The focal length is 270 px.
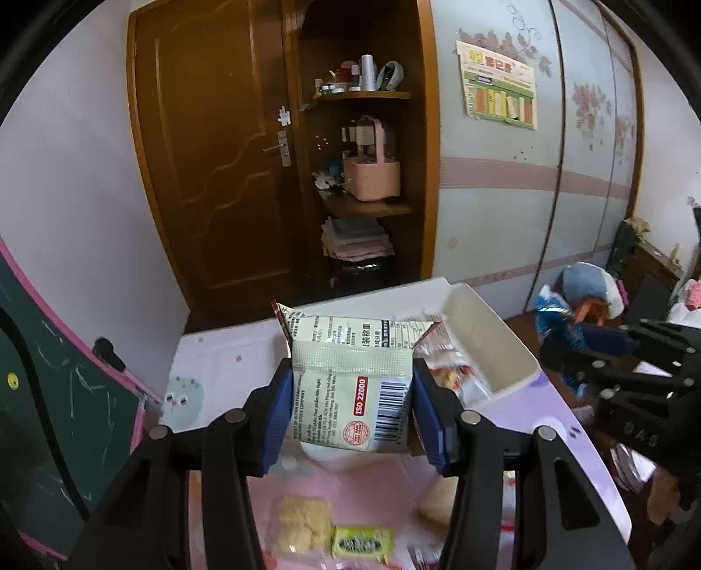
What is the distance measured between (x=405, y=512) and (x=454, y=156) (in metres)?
0.97

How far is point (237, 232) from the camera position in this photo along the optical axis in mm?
1386

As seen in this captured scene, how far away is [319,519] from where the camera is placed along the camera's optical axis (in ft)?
0.73

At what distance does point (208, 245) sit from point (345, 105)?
107.1cm

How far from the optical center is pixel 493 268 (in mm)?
1137

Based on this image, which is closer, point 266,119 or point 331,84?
point 331,84

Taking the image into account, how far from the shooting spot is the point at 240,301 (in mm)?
1634

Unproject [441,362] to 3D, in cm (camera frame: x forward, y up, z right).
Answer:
(36.3, -9.3, 13.3)

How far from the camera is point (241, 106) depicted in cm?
100.6

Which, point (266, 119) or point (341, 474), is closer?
point (341, 474)

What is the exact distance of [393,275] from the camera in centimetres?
127.3

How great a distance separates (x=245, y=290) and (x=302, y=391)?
1.63m

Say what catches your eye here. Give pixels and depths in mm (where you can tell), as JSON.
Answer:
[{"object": "white snack packet", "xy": [351, 377], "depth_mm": 103}, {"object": "small green sachet", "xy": [362, 544]}]

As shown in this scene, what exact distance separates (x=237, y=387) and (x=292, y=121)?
1.25 m

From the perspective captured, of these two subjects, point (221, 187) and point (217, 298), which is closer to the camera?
point (221, 187)

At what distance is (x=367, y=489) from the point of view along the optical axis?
0.27 meters

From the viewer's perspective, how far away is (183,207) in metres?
1.21

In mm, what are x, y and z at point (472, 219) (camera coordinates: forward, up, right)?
(954, 307, 489)
